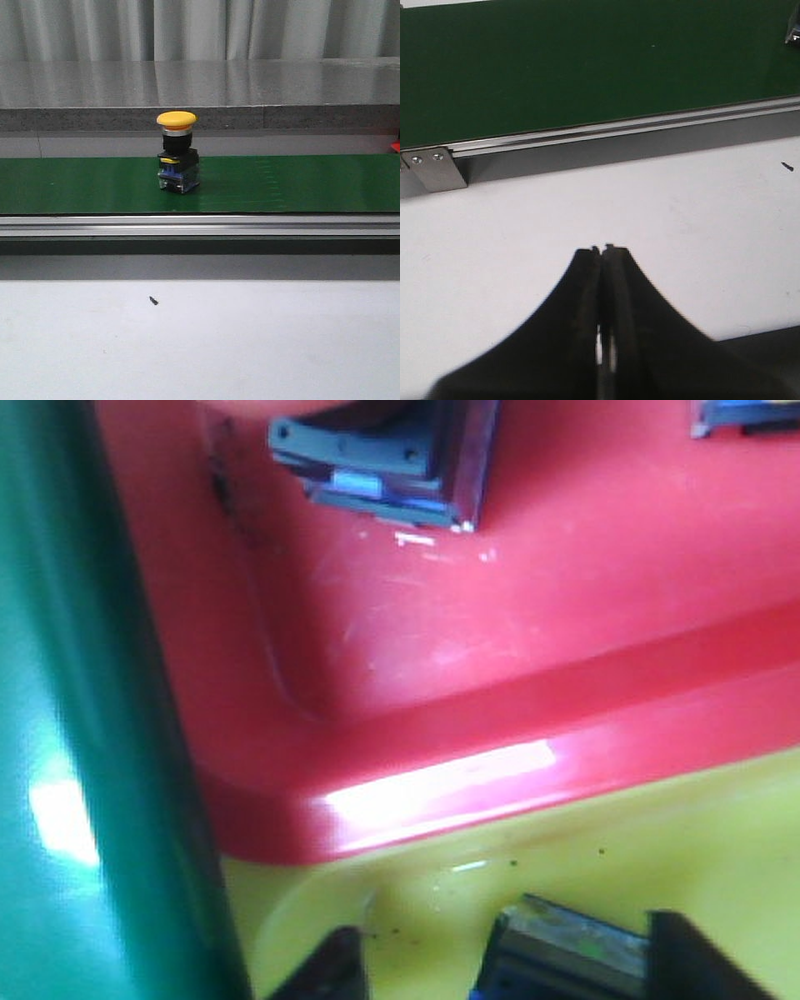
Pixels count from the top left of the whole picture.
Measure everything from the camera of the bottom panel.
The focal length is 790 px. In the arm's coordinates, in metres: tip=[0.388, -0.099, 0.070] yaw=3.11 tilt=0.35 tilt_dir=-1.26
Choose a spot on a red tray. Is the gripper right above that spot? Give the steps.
Red tray: at (633, 579)
Where the gripper would land: (519, 983)
Gap right in the image ≈ 0.019 m
Gap up in the image ≈ 0.068 m
Image right, in the arm's axes = (cos(yaw), sin(yaw)) = (cos(3.11), sin(3.11)) = (-1.000, 0.032)
Image up, in the arm's axes = (-sin(yaw), cos(yaw)) = (-0.032, -1.000)
Move = gap right · image right + gap up · image up = 0.019 · (-1.000, 0.032) + 0.068 · (-0.032, -1.000) = (-0.021, -0.067) m
Goal = tip + move = (0.388, -0.099) + (-0.021, -0.067) = (0.367, -0.166) m
Length of the move = √((-0.021)² + (-0.067)²) = 0.070 m
Lined up (within 0.02 m)? 0.070 ≥ 0.02, so no
